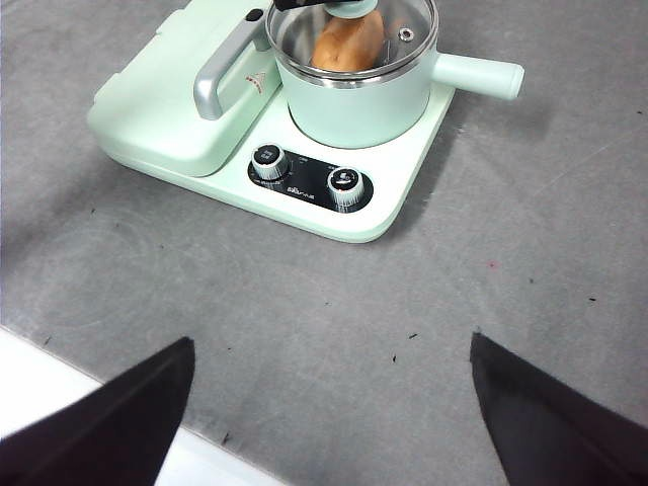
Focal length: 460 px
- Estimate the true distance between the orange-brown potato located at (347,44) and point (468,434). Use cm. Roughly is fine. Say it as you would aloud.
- Thirty-six centimetres
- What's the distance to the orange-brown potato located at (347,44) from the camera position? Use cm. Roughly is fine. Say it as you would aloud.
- Forty-three centimetres
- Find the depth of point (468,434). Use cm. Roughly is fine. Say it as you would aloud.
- Thirty-seven centimetres
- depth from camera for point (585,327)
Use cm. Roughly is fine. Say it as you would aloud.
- Forty centimetres
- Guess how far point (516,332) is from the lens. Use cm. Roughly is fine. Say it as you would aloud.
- Forty-one centimetres
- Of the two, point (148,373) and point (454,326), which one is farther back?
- Point (454,326)
